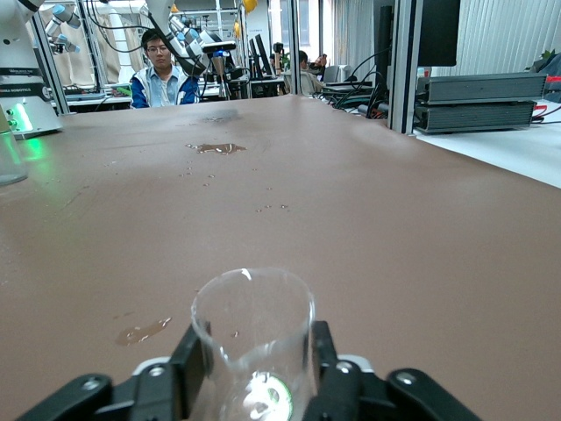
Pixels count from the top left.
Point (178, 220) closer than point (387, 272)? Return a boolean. False
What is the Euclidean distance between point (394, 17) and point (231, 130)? Roughly 48.5 centimetres
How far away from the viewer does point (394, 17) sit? Roughly 65.5 centimetres
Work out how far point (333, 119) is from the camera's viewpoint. Roughly 99.8 centimetres
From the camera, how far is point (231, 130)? Roughly 94.3 centimetres
